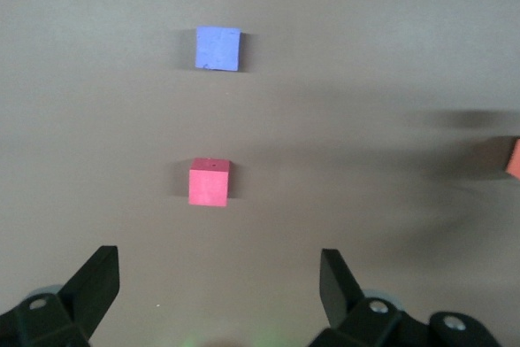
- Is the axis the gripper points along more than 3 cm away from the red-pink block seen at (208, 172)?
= yes
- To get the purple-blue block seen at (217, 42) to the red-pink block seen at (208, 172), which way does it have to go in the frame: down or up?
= down
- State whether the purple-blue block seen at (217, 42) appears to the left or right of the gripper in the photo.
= left
